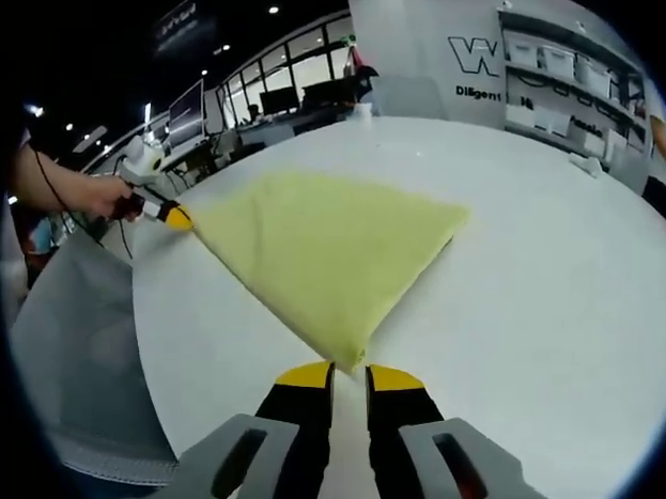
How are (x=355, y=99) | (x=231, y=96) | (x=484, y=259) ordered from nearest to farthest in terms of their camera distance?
(x=484, y=259) < (x=355, y=99) < (x=231, y=96)

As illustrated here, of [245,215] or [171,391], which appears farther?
[245,215]

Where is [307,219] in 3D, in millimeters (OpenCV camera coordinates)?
(-32, -37, 277)

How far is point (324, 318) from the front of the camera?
16.3 centimetres

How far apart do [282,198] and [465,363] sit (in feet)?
1.054

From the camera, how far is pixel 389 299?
0.160 m

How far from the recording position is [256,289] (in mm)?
204

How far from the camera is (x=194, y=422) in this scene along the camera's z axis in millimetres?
107

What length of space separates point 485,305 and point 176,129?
1.142m

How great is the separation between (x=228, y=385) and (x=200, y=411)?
0.035 metres

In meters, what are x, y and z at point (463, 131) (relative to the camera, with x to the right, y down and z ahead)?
(0.434, -0.408, 0.601)

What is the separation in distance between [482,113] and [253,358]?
2.730 metres

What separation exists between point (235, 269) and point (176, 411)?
162 mm

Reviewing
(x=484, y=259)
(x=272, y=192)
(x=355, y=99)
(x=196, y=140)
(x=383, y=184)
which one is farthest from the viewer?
(x=355, y=99)

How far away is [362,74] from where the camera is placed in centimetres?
185.0

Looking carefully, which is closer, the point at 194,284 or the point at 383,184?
the point at 194,284

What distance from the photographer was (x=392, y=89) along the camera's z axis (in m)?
1.017

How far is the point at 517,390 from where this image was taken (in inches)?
3.34

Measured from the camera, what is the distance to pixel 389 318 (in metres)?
0.154

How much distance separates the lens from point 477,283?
0.158 meters

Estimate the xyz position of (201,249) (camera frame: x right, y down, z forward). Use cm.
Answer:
(-19.0, -0.2, 28.9)

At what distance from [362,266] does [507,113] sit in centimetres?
203.5

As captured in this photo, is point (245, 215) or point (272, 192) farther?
point (272, 192)
